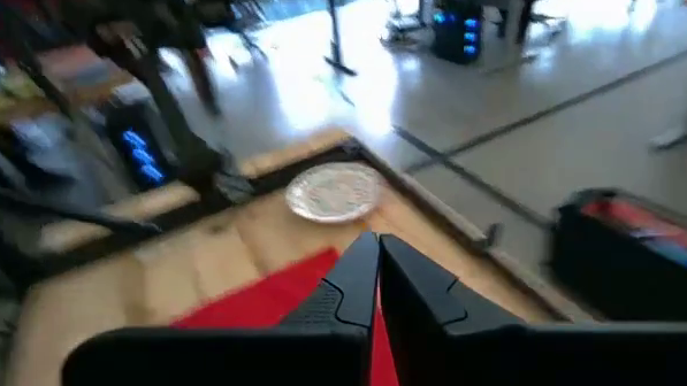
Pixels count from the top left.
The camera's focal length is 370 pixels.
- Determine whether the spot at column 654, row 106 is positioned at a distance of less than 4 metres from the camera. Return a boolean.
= true
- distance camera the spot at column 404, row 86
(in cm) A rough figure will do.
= 339
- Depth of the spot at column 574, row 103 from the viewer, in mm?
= 2750
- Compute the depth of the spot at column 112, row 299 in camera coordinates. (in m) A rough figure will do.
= 0.66
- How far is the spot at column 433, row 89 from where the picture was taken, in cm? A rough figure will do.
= 327
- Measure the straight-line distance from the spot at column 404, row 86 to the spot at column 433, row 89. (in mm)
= 268
